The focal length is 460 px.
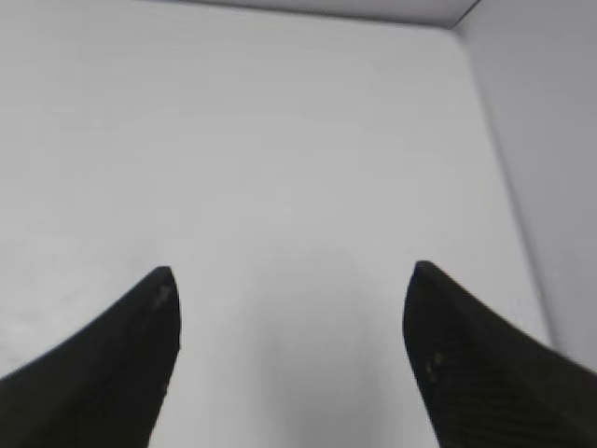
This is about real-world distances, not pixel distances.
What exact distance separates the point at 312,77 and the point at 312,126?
47 millimetres

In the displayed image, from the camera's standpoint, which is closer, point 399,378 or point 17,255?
point 17,255

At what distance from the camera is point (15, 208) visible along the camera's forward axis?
12.35 inches

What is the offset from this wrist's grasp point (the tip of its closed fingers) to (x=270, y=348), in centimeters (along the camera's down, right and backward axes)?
(7.9, -2.1, -21.7)

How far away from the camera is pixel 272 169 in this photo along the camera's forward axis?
0.373 metres

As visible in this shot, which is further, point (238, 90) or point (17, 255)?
point (238, 90)

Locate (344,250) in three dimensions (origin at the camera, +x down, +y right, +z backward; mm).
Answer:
(35, 36, -372)

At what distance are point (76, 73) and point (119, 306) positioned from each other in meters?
0.309

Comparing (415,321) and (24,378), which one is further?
(415,321)

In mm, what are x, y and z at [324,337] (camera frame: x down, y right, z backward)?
(100, 18, -351)

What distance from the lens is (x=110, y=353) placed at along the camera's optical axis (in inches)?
3.09

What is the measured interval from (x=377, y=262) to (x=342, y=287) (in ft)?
0.123

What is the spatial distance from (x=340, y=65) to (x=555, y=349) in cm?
31.8

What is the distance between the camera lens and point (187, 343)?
32.4 centimetres

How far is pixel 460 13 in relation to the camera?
18.00 inches

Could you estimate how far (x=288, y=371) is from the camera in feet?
1.109

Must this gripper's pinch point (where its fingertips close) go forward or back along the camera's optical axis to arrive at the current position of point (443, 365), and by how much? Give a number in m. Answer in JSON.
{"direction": "back", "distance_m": 0.021}

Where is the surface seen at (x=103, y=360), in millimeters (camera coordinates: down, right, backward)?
(25, -33, -76)

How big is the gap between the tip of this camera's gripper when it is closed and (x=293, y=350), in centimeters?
23.6

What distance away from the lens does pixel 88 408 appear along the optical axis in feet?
0.217

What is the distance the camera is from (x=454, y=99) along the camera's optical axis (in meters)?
0.443

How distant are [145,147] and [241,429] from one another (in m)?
0.216

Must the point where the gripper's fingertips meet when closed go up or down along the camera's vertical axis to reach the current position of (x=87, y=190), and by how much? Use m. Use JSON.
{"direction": "up", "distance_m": 0.037}

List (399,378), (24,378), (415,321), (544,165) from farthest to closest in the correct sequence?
(544,165), (399,378), (415,321), (24,378)

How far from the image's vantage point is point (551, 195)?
397 millimetres

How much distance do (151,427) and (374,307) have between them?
0.285 m

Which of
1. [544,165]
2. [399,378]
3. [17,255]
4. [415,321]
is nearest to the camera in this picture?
[415,321]
